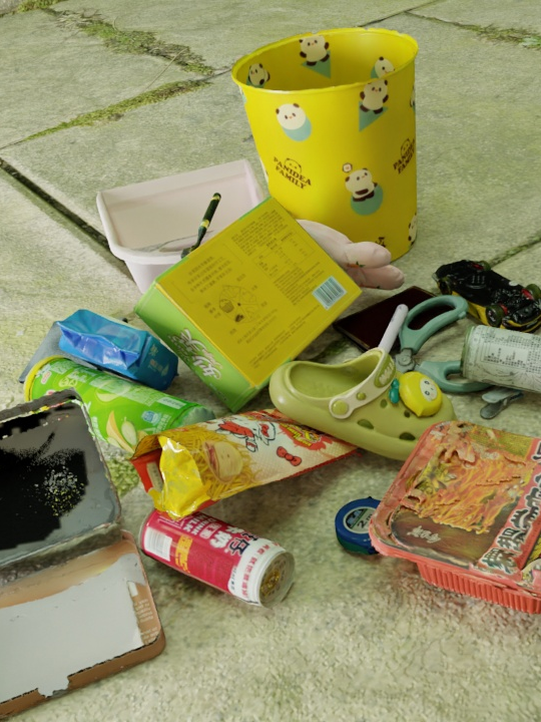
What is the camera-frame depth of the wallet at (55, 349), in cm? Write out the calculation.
Opposite edges: (18, 377), (130, 325)
Real size parallel to the image plane ≈ 14.7 cm
Size in the image = √((130 - 18)² + (377 - 325)²) = 123 px
Focal length ≈ 920 px
Depth = focal length × real size / size in the image = 920 × 14.7 / 123 = 110.0 cm
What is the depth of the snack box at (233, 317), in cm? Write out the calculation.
Opposite edges: (180, 359), (311, 236)
Real size parallel to the image plane ≈ 19.8 cm
Size in the image = √((311 - 180)² + (359 - 236)²) = 180 px
Depth = focal length × real size / size in the image = 920 × 19.8 / 180 = 101.2 cm
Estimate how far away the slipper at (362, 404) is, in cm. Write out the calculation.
Opposite edges: (290, 361), (442, 422)
Real size parallel to the image plane ≈ 15.6 cm
Size in the image = √((442 - 290)² + (422 - 361)²) = 164 px
Depth = focal length × real size / size in the image = 920 × 15.6 / 164 = 87.5 cm
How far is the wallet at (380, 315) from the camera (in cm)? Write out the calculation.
Opposite edges: (343, 336), (434, 294)
Real size parallel to the image plane ≈ 11.7 cm
Size in the image = √((434 - 343)² + (336 - 294)²) = 100 px
Depth = focal length × real size / size in the image = 920 × 11.7 / 100 = 107.6 cm
